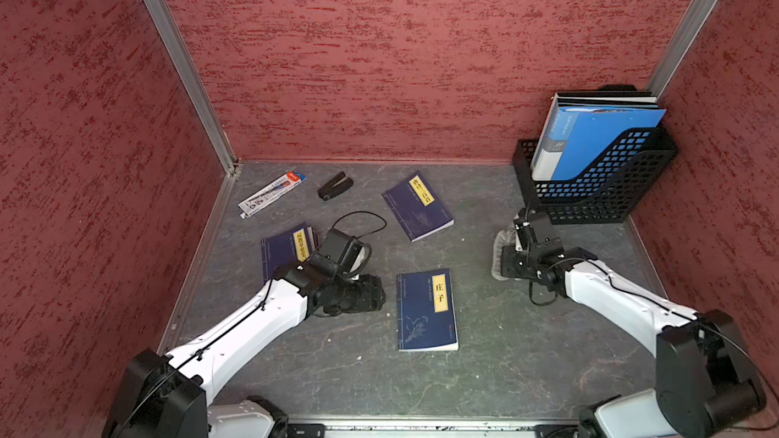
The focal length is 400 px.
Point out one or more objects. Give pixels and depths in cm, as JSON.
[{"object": "blue book Tang poems", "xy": [418, 208], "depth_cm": 111.2}, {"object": "black stapler", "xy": [342, 182], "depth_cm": 115.9}, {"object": "white red pen package", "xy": [287, 181], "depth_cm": 116.5}, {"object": "black mesh file holder", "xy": [618, 191], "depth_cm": 100.0}, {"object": "dark folders behind blue", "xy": [606, 94], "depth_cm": 107.1}, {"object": "blue folder", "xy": [575, 142], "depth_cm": 97.2}]
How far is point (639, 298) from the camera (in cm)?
52.7
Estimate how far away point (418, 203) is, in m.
1.119
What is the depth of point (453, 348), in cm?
86.7
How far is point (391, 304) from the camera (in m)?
0.943
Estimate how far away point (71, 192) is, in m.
0.673
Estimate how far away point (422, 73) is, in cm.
101.9
